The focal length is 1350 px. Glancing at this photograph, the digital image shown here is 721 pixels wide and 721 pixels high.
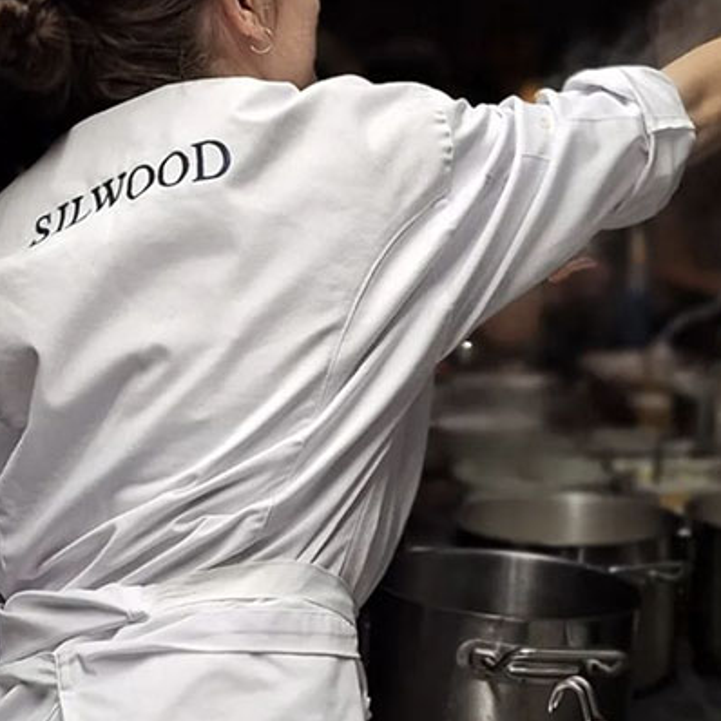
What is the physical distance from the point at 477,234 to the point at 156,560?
1.07ft

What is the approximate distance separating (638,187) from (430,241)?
0.17 m

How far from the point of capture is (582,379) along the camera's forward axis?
369 centimetres

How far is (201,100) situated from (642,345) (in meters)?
3.05

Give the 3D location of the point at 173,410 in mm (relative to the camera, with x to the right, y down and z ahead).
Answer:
(-131, 35, 938)

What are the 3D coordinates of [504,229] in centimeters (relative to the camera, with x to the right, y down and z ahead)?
(10, -9, 97)

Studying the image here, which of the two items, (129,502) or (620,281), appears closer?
(129,502)

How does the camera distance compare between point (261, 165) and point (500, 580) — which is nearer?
point (261, 165)

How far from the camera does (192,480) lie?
942mm

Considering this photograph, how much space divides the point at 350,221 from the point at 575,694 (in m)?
0.53

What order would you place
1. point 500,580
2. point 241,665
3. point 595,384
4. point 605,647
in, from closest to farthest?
point 241,665, point 605,647, point 500,580, point 595,384

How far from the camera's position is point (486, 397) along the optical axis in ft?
10.6

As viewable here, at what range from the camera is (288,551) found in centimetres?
97

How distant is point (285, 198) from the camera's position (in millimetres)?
939

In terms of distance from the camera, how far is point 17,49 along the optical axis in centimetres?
103

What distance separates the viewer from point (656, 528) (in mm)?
1727

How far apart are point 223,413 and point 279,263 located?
0.11 meters

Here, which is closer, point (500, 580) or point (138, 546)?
point (138, 546)

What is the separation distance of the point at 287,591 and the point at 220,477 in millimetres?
98

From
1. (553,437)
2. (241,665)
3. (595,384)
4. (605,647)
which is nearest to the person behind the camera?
(241,665)

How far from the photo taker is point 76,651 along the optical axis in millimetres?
958

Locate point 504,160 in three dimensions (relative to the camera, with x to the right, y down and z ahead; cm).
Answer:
(10, -14, 97)

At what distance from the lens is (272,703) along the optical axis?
3.08 feet
